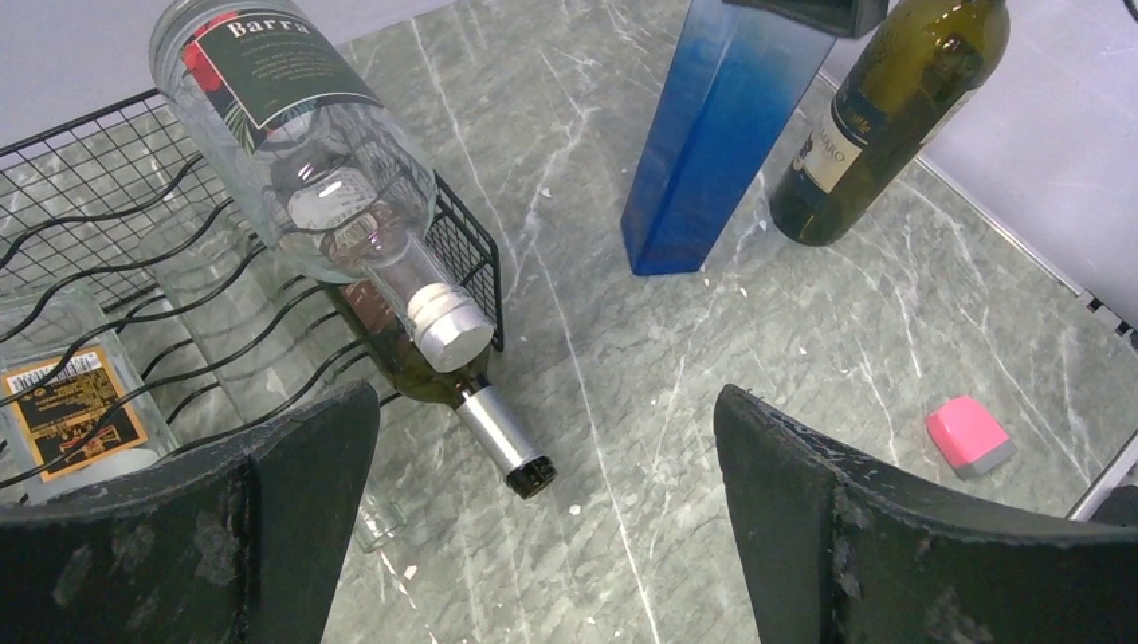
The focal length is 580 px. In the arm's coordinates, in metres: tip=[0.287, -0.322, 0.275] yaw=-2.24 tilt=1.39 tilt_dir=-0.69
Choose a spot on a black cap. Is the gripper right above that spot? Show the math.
Black cap: at (534, 475)
Spot straight below the gripper: (507, 542)
Offset right in the image ≈ 0.012 m
Offset up in the image ≈ 0.030 m
Image right, in the arm's axes = (cos(yaw), sin(yaw)) = (cos(-2.24), sin(-2.24)) = (-0.620, -0.784)
Image up, in the arm's axes = (-sin(yaw), cos(yaw)) = (0.784, -0.620)
Move = offset right × image right + offset up × image up = 0.012 × (-0.620, -0.784) + 0.030 × (0.784, -0.620) = (0.016, -0.028) m
Goal = tip + move = (0.287, -0.322) + (0.016, -0.028) = (0.303, -0.350) m
Length of the move = √(0.016² + (-0.028)²) = 0.032 m
Lined up (within 0.02 m)? 0.032 ≥ 0.02, so no
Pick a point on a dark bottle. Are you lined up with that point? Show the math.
Dark bottle: at (460, 389)
Spot straight below the gripper: (507, 542)
Offset right in the image ≈ -0.037 m
Offset up in the image ≈ 0.080 m
Image right, in the arm's axes = (cos(yaw), sin(yaw)) = (cos(-2.24), sin(-2.24)) = (-0.620, -0.784)
Image up, in the arm's axes = (-sin(yaw), cos(yaw)) = (0.784, -0.620)
Move = offset right × image right + offset up × image up = -0.037 × (-0.620, -0.784) + 0.080 × (0.784, -0.620) = (0.086, -0.021) m
Goal = tip + move = (0.287, -0.322) + (0.086, -0.021) = (0.373, -0.343) m
Length of the move = √(0.086² + (-0.021)²) = 0.089 m
Lined up (within 0.02 m)? 0.089 ≥ 0.02, so no
